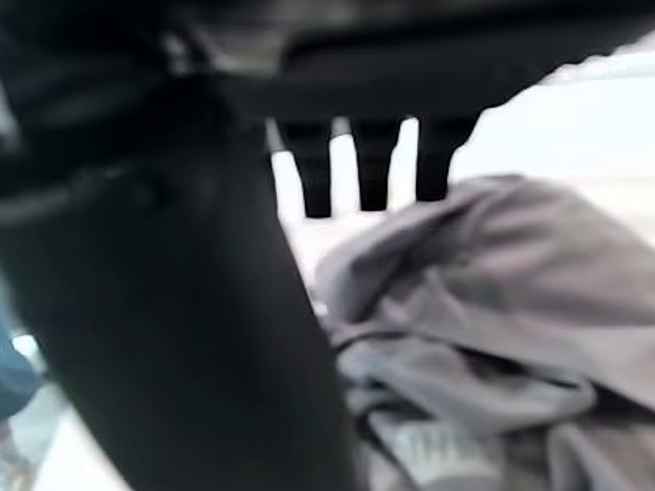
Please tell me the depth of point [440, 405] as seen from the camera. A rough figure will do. Approximately 6 inches.
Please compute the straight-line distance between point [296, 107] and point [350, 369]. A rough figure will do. Approximately 5 inches.
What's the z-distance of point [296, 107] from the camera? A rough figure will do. Approximately 3 inches.
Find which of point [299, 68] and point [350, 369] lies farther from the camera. Point [350, 369].
